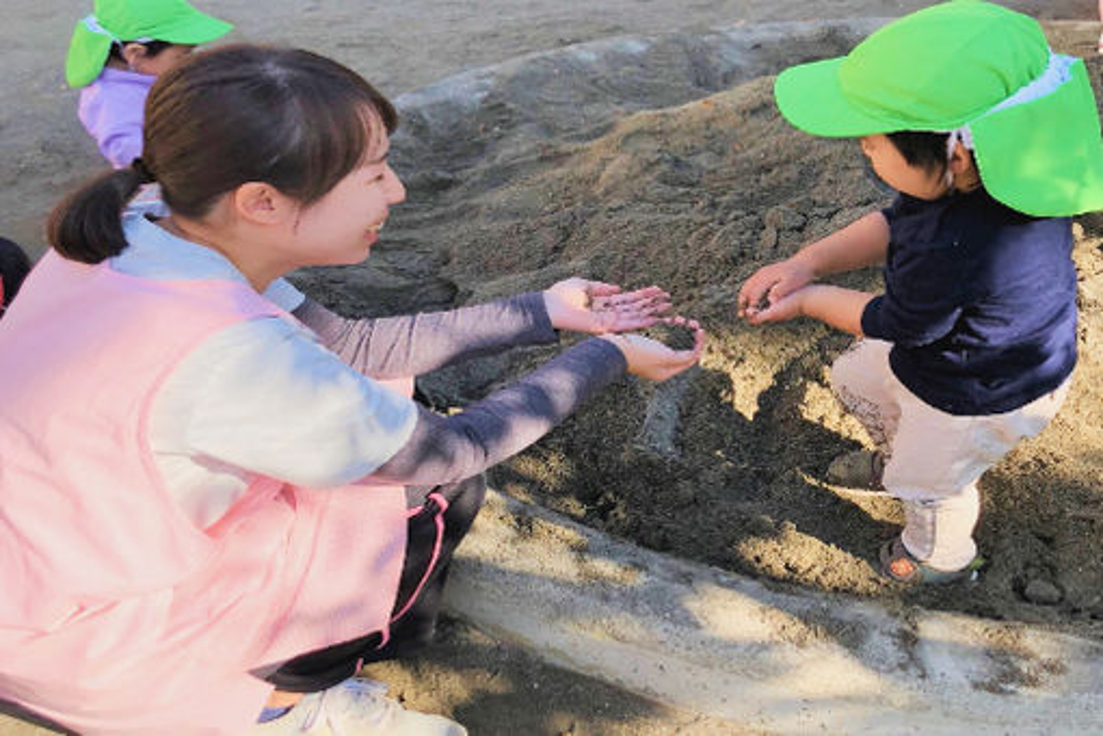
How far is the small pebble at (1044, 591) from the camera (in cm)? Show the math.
Opposite edges: (1022, 587), (1062, 597)
True span ~ 7.5 cm
Apparent span = sqrt((1062 - 1022)**2 + (597 - 587)**2) = 41 px
Focal length ~ 990 px
Depth = focal length * true span / apparent span = 990 * 7.5 / 41 = 181.1 cm
